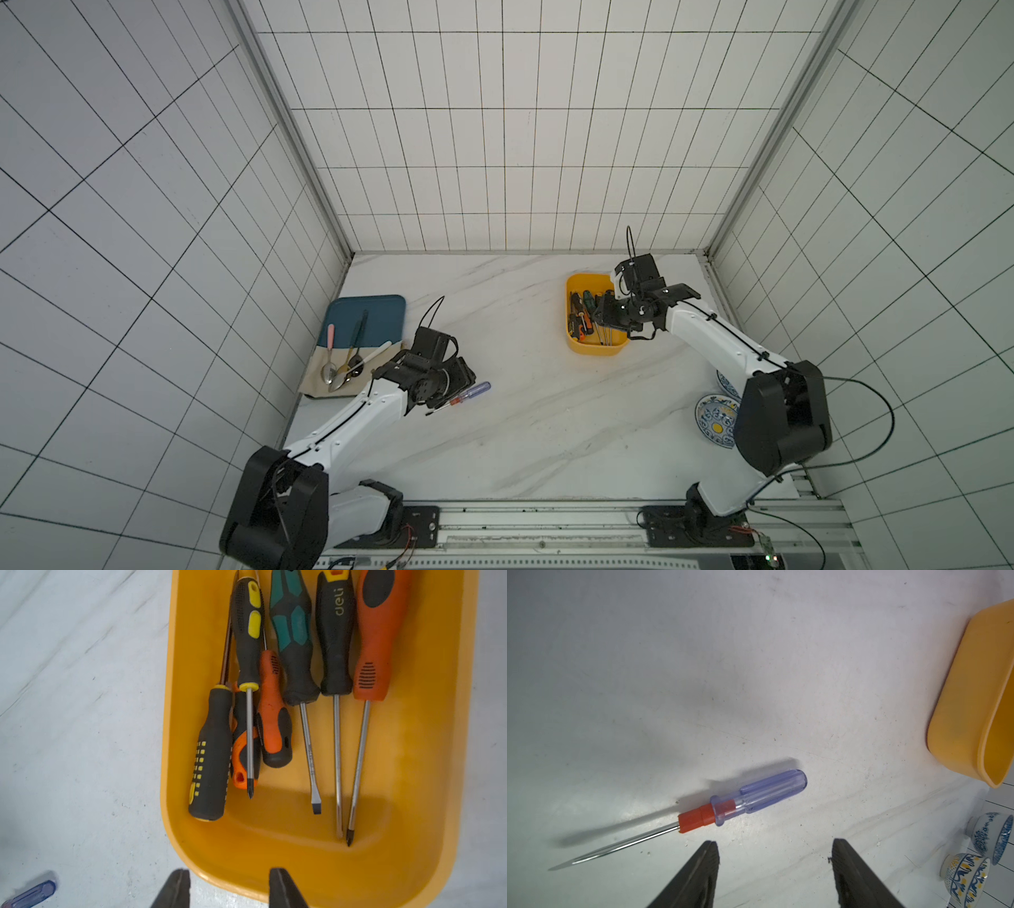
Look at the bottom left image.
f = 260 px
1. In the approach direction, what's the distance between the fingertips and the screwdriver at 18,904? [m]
0.126 m.
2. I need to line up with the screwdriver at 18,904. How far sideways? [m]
0.247 m left.
